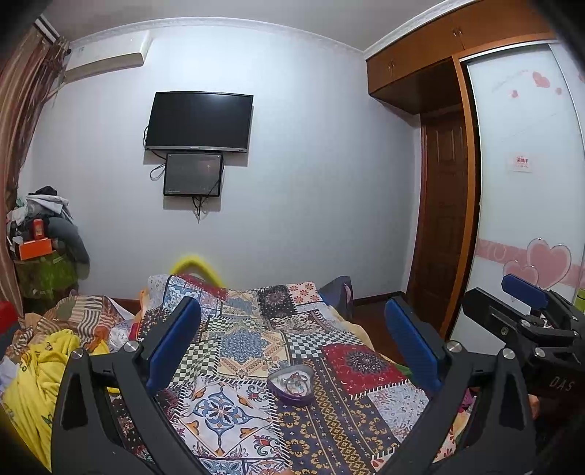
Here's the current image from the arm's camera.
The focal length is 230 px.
distance from camera to the surface at (372,147)?
(a) 1.8 m (b) 3.9 m (c) 0.8 m (d) 8.3 m
a
Which lies at the greater depth: the surface at (150,165) or the surface at (335,76)?
(a) the surface at (150,165) (b) the surface at (335,76)
b
Would you say the surface at (306,135) sits under 0.75 m away from the camera?
(a) Yes (b) No
b
Compute the norm of the vector from the surface at (306,135) to the surface at (335,76).
(a) 1.5 m (b) 3.3 m (c) 7.1 m (d) 0.7 m
d
What is the distance between the camera and the surface at (271,102)?
(a) 0.7 m (b) 1.5 m (c) 2.1 m (d) 1.0 m
b
